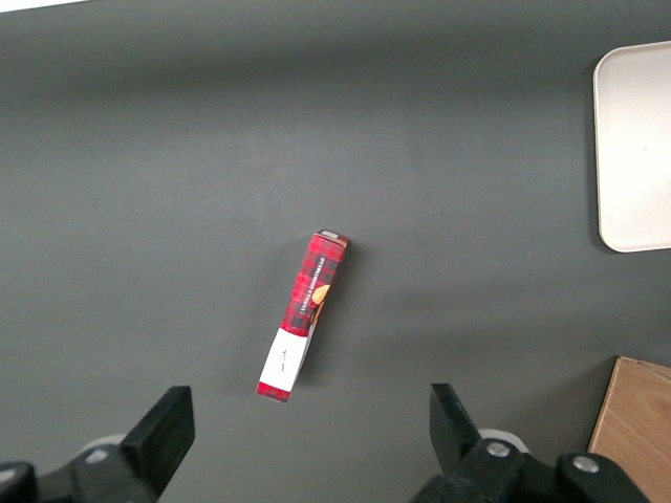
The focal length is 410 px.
1. What's the depth to the spot at pixel (380, 19)? (Unit: centimeters)
about 52.5 cm
2. What depth would a depth sensor at the camera report for the spot at pixel (518, 471)? (Unit: centimeters)
about 9.1 cm
3. Locate the snack box and estimate the distance from the camera (centimeters). If something is missing from the image, reply 'None'.
(304, 314), 48.6 cm
